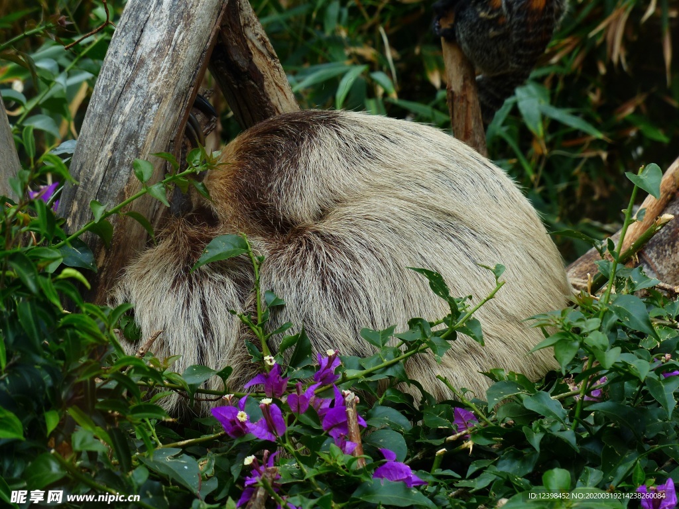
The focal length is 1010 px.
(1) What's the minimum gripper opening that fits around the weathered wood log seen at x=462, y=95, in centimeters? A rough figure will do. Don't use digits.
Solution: four centimetres
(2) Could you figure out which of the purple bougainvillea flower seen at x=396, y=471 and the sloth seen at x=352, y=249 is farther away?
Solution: the sloth
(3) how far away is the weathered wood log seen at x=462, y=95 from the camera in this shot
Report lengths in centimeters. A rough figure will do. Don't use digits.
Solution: one hundred twenty-nine centimetres
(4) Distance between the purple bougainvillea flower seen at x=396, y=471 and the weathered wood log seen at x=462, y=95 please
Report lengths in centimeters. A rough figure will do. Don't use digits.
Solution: sixty-three centimetres
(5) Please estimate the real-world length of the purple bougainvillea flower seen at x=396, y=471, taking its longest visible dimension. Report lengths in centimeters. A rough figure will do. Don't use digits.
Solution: four centimetres
